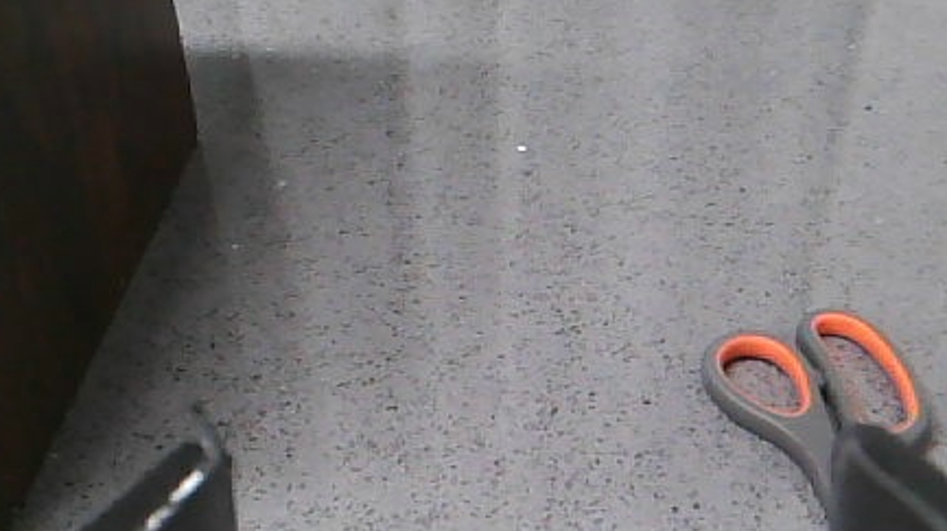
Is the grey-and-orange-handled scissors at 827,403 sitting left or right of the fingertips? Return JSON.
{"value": "right"}
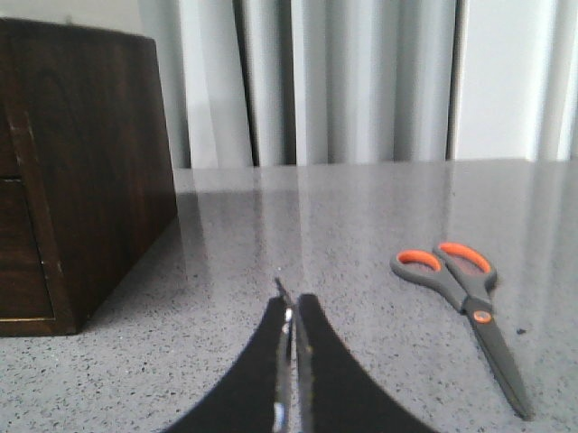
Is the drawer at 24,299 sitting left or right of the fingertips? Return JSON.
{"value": "left"}
